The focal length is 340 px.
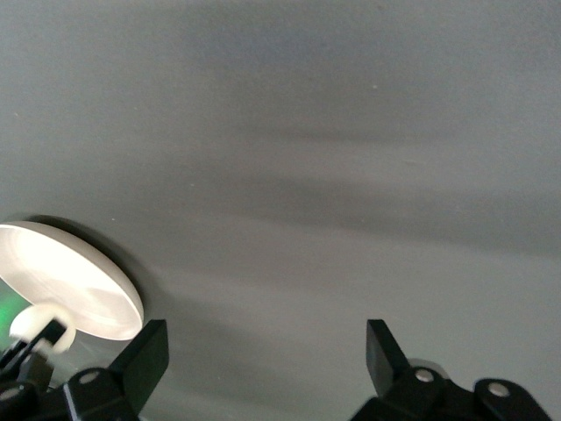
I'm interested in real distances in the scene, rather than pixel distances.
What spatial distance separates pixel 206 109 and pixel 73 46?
0.092 m

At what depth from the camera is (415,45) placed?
162 mm

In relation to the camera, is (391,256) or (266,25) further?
(391,256)

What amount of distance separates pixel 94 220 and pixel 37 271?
0.161 m

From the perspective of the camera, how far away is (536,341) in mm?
267

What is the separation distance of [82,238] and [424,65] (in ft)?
1.143

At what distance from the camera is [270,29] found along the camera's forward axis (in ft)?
0.574

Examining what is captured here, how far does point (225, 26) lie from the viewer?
0.180m

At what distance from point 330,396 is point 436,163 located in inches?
13.84

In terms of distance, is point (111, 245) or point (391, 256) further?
point (111, 245)

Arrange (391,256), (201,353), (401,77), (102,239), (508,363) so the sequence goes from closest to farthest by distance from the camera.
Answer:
(401,77) < (391,256) < (508,363) < (102,239) < (201,353)

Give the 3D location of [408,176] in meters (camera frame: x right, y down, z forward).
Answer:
(0.077, -0.021, 0.207)

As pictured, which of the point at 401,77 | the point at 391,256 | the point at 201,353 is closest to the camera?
the point at 401,77

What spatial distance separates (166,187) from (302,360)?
0.827 ft

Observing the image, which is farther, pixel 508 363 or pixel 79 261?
pixel 79 261

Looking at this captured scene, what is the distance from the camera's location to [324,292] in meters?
0.299

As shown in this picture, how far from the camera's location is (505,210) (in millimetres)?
204

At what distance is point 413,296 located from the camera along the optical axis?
0.894ft

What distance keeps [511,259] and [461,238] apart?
0.120 feet

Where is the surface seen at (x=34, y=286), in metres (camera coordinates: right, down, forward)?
(-0.315, 0.094, 0.426)

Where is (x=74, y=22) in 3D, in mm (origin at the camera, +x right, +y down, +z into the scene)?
(-125, -114, 201)

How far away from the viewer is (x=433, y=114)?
0.180 metres

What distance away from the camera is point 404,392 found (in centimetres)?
9.8
